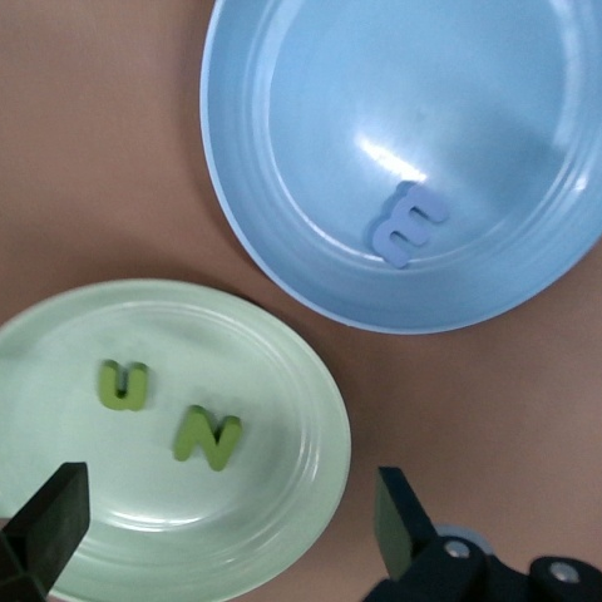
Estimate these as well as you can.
The gap from the gripper tips to the green plate at (188,532) is around 0.131 m.
The hand-frame displacement from the fingertips to the blue plate at (419,159) is 0.079 m right, 0.122 m up and 0.061 m forward.
Measured along the approach axis, the fingertips are short of the green letter at (197,432) by 0.079 m.
Seen from the wrist camera, the green letter at (197,432) is offset from the fingertips by 0.023 m left.
